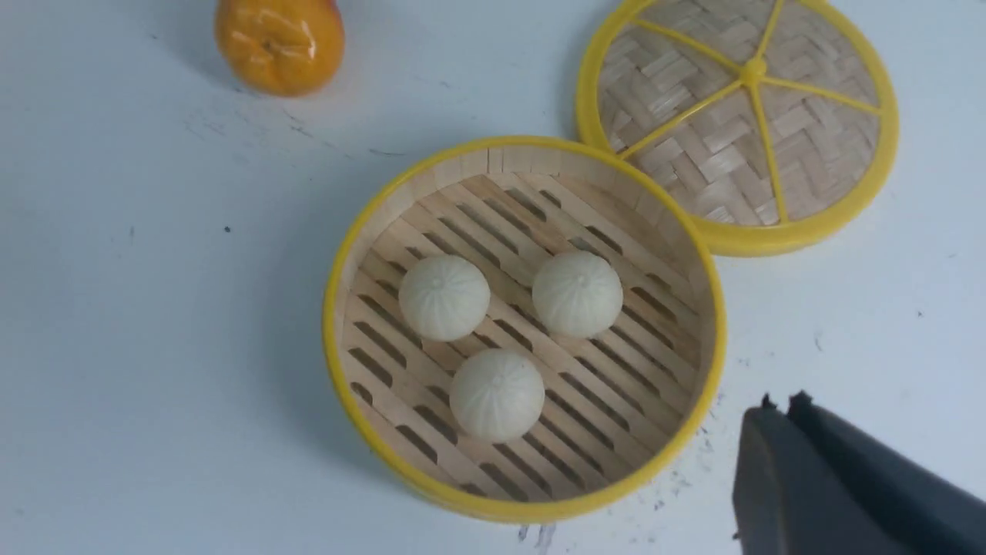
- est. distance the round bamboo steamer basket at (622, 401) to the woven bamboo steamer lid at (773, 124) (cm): 21.0
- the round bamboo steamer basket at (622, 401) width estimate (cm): 21.8
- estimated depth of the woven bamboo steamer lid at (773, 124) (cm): 45.7
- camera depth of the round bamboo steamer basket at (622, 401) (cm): 40.1
